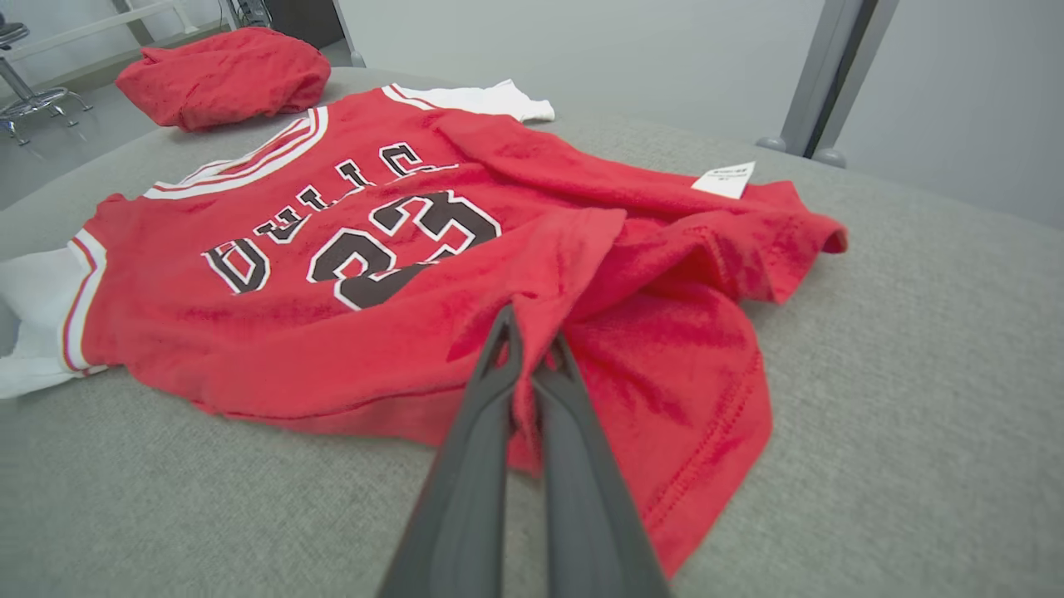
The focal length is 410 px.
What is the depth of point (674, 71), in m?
0.55
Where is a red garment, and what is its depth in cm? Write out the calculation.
Location: (249, 73)
Endpoints: (127, 96), (326, 59)
Size in the image = sqrt((326 - 127)^2 + (96 - 59)^2) = 202 px
Actual size ≈ 18.0 cm
Distance from the camera = focal length * actual size / size in the image = 410 * 18.0 / 202 = 36.5 cm
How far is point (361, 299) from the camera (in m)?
0.18
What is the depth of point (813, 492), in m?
0.13
